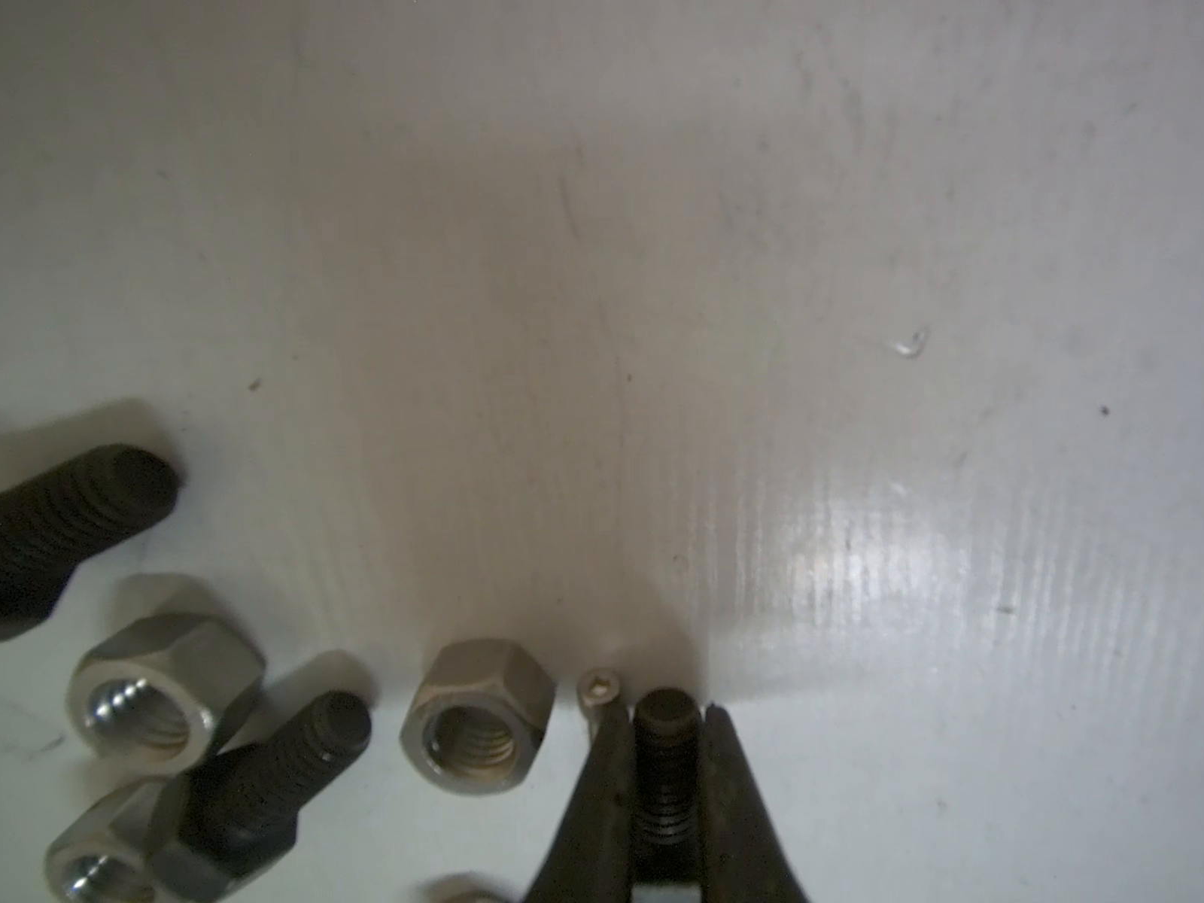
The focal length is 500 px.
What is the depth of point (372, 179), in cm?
7.4
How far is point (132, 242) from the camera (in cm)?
7.5
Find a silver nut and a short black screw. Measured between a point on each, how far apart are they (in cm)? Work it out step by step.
Silver nut: pixel (478, 719), depth ≈ 9.6 cm
Short black screw: pixel (317, 744), depth ≈ 9.2 cm
Difference in the image plane ≈ 2.8 cm
Depth difference = 9.6 − 9.2 = 0.4 cm
Total distance = √(difference in the image plane² + depth difference²) = √(2.8² + 0.4²) = 2.8 cm
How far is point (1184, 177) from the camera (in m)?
0.075
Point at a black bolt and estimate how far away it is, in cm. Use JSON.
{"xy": [668, 712], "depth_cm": 9.2}
